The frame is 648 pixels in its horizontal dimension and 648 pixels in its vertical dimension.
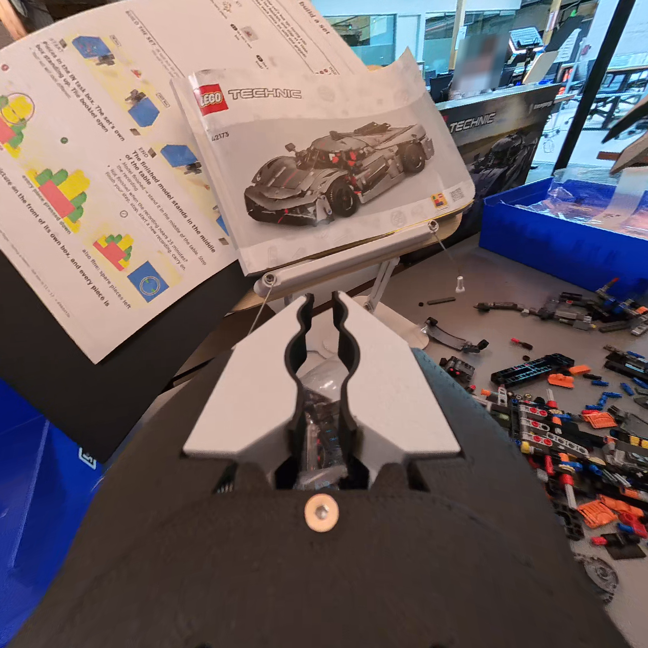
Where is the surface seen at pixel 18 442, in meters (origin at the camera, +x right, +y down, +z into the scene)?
(-0.394, 0.152, 0.350)

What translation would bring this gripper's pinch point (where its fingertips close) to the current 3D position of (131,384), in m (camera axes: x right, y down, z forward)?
(-0.173, 0.070, 0.093)

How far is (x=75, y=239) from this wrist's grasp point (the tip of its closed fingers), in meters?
0.249

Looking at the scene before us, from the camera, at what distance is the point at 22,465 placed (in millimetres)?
326

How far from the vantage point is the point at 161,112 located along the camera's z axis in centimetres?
26.5

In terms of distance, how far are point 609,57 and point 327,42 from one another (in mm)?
1437

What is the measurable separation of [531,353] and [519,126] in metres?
0.479

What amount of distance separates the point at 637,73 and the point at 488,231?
19.828 feet

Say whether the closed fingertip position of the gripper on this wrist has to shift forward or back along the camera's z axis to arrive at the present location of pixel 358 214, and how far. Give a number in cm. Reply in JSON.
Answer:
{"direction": "forward", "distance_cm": 13.0}

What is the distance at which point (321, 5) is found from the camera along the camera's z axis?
4951 mm

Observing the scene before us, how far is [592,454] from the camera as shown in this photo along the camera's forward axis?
0.268 meters

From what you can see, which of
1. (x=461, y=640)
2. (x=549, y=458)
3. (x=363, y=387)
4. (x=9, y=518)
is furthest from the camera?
(x=9, y=518)

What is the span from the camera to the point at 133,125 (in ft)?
0.845

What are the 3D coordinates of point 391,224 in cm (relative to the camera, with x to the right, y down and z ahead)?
(7.3, -10.7, 29.3)

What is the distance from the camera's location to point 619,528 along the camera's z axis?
223 millimetres

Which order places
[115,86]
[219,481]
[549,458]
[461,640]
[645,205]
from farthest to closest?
[645,205], [115,86], [549,458], [219,481], [461,640]

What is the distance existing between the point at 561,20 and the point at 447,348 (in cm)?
633.7

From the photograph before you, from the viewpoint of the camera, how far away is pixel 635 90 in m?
3.801

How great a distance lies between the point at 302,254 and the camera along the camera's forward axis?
10.07 inches

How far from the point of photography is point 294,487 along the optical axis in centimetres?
26.1

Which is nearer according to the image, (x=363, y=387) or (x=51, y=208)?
(x=363, y=387)

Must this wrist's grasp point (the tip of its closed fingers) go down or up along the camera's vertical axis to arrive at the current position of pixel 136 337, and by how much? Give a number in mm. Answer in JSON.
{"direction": "down", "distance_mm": 28}

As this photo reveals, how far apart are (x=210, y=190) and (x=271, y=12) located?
24.8 centimetres

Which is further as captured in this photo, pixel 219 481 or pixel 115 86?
pixel 115 86

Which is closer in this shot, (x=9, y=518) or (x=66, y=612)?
(x=66, y=612)

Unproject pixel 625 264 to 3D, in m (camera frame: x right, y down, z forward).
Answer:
(0.437, -0.086, 0.394)

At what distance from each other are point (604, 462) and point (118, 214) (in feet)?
1.673
